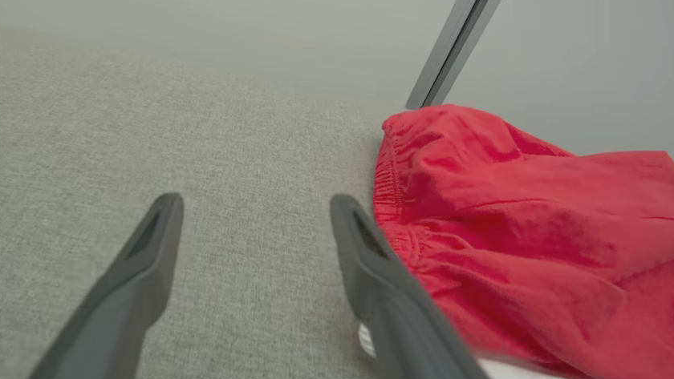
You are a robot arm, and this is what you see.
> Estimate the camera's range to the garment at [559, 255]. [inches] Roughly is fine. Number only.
9
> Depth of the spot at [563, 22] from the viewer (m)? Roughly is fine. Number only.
0.68
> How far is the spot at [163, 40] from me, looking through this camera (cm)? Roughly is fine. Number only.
66
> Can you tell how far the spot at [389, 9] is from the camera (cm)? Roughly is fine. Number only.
65
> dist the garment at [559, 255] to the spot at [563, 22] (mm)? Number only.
610
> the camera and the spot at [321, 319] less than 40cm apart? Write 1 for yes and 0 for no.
1
